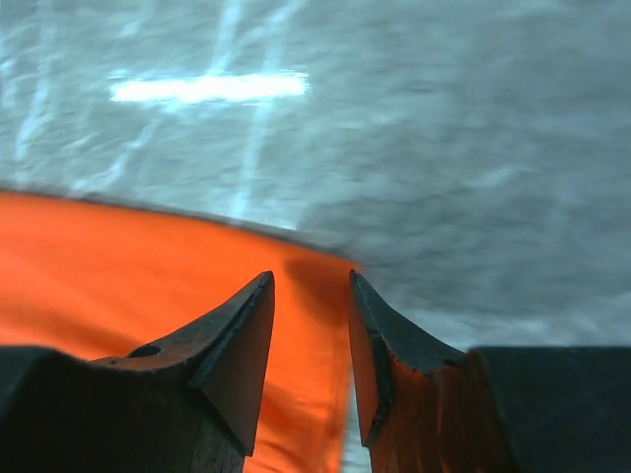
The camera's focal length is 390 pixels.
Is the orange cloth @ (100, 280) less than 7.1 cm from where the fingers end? no
